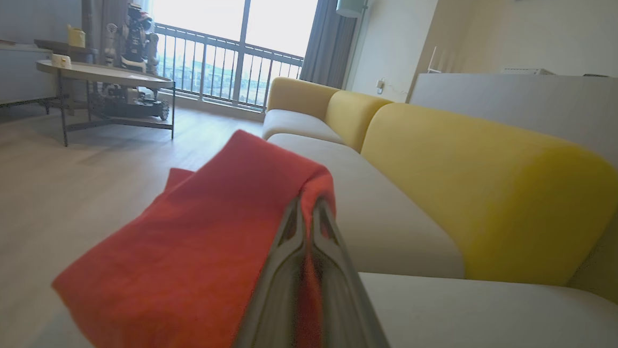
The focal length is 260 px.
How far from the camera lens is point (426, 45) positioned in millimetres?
1784

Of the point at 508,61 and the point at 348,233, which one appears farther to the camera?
the point at 508,61

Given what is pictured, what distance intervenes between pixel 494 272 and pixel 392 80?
1.786 m

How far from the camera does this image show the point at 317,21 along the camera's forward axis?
11.295 feet

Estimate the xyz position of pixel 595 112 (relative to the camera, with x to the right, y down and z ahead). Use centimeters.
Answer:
(85.1, -18.4, 74.7)

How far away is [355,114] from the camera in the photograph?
191.2cm

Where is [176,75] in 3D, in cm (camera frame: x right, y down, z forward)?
(-183.2, -136.2, 362.8)

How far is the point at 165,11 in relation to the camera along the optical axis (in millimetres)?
3399

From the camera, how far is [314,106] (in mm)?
2837

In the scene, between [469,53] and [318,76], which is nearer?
[469,53]

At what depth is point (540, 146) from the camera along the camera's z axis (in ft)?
2.159

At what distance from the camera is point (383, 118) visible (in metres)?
1.509

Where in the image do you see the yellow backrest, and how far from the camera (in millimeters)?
[472, 194], 780 millimeters

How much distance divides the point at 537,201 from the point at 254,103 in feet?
12.121

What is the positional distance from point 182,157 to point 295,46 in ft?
8.472

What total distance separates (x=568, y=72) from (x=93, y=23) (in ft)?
12.466

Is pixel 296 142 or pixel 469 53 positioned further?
pixel 469 53

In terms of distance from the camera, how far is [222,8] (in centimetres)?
346.8
